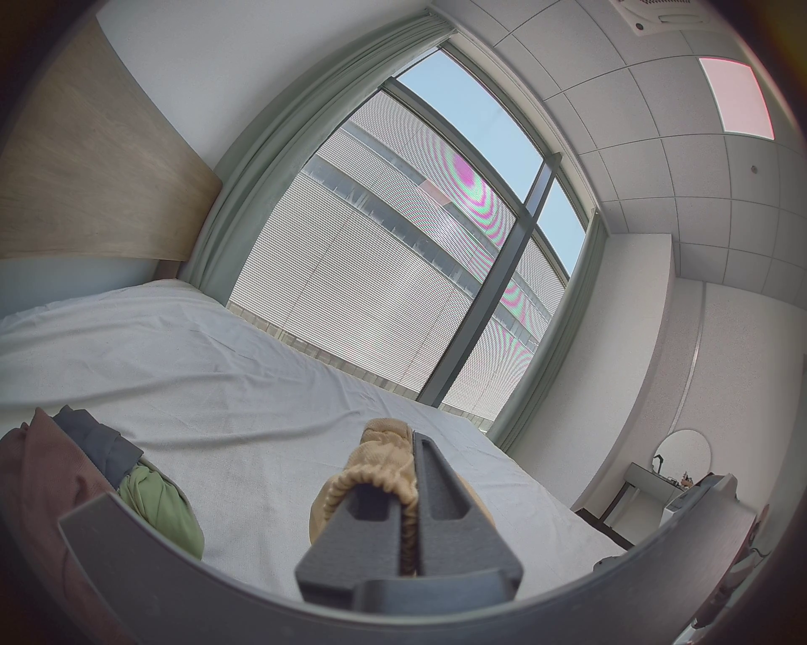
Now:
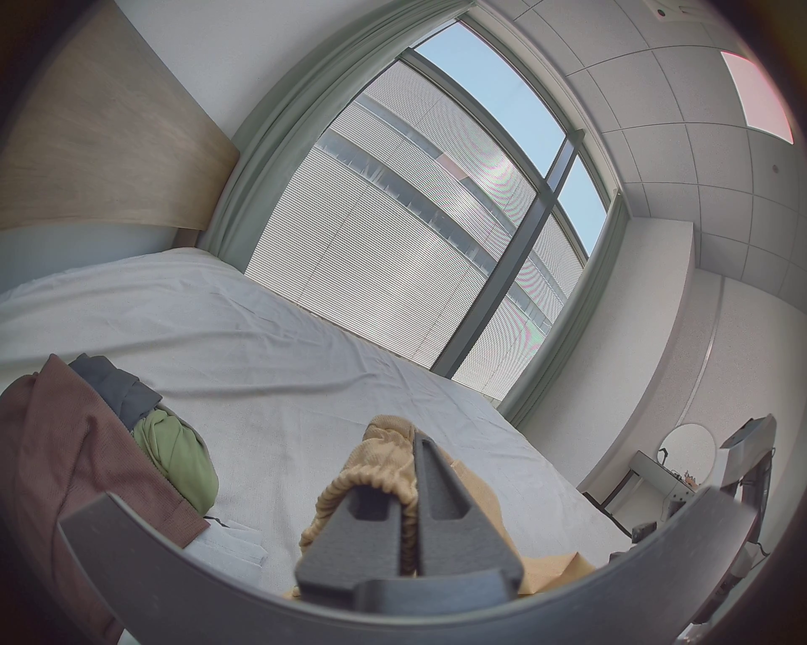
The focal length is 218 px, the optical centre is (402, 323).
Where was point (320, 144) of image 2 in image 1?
[306, 170]
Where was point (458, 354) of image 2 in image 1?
[445, 379]
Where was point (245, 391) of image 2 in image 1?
[225, 439]
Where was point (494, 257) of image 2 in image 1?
[478, 279]
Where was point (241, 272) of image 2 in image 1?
[222, 305]
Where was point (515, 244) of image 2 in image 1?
[499, 266]
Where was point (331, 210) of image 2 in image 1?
[314, 238]
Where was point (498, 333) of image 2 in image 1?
[485, 355]
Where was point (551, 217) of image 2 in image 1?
[531, 240]
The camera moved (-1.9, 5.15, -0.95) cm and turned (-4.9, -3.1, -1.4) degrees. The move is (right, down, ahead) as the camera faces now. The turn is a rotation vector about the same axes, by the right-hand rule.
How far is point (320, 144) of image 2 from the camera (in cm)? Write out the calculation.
In image 1: (306, 170)
Lens distortion: too large to triangulate
Depth ≈ 89.2 cm
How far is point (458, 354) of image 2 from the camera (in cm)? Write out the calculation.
In image 1: (445, 379)
Lens distortion: small
Corrected for the turn = (445, 379) rotated by (4.9, 3.1, 1.4) degrees = (455, 361)
Shift in y = 361 - 354 = 7 px, too small to triangulate
Depth ≈ 143.4 cm
